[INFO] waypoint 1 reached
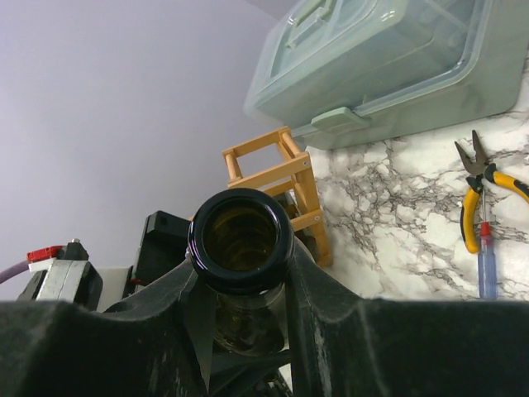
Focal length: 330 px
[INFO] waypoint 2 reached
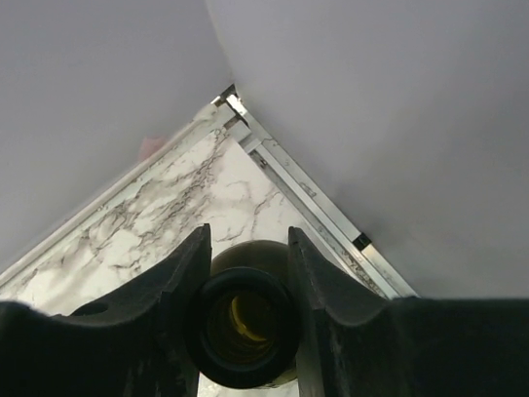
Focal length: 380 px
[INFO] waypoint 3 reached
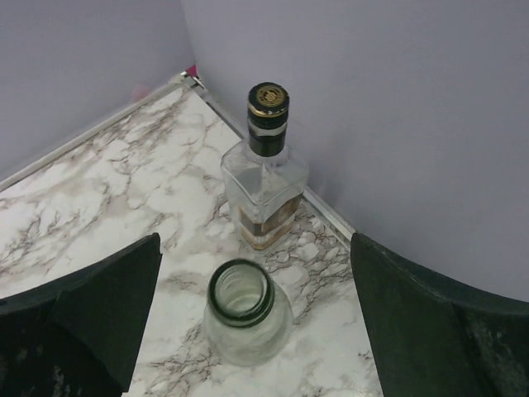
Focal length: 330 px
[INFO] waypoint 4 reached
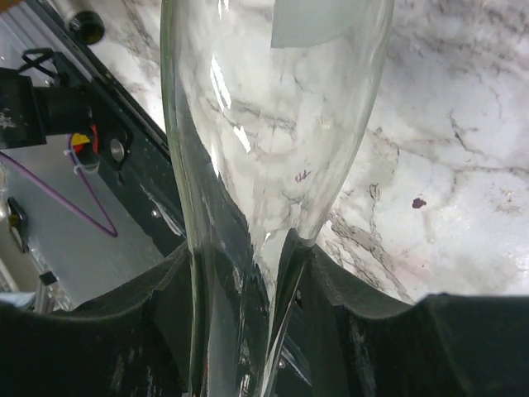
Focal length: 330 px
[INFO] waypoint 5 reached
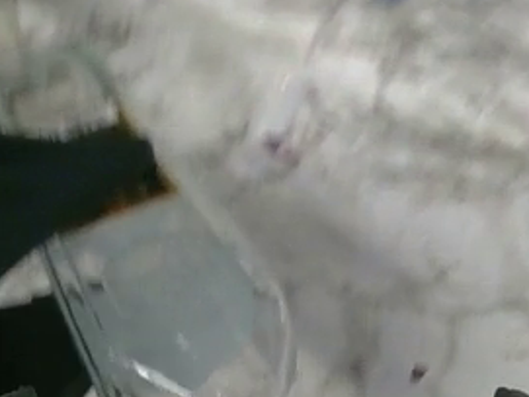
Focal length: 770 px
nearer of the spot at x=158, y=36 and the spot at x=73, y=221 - The spot at x=73, y=221.
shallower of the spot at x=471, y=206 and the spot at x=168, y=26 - The spot at x=471, y=206.
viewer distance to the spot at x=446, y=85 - 40.5 cm.
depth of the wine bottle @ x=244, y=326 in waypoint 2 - 11.3 cm.
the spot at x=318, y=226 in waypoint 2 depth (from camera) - 41.7 cm.
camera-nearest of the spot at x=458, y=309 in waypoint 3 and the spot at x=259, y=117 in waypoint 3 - The spot at x=458, y=309 in waypoint 3.
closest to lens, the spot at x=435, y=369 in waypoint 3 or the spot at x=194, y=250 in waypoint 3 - The spot at x=435, y=369 in waypoint 3.
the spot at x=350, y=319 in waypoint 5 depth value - 41.7 cm.
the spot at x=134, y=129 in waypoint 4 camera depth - 41.2 cm.
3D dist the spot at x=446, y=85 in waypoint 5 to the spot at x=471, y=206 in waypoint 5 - 6.4 cm.
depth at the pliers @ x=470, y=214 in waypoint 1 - 37.9 cm.
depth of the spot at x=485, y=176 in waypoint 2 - 17.6 cm.
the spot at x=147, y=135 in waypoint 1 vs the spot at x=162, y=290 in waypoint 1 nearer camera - The spot at x=162, y=290 in waypoint 1.
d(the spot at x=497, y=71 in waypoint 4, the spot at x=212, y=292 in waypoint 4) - 20.5 cm.
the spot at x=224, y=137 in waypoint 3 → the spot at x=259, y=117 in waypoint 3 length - 33.1 cm.
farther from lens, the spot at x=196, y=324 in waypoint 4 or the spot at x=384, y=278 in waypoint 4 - The spot at x=384, y=278 in waypoint 4.
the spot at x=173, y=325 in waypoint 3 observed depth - 41.3 cm.
